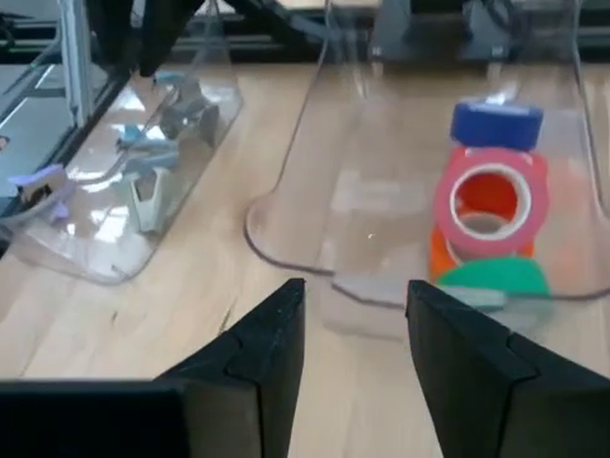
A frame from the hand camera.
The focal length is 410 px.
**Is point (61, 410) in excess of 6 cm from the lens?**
no

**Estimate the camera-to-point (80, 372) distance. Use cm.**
approximately 29.2 cm

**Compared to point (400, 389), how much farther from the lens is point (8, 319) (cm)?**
approximately 8.9 cm

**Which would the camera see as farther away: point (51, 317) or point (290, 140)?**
point (290, 140)

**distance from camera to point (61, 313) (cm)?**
approximately 32.3 cm

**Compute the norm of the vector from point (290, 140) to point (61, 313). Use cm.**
approximately 23.4 cm

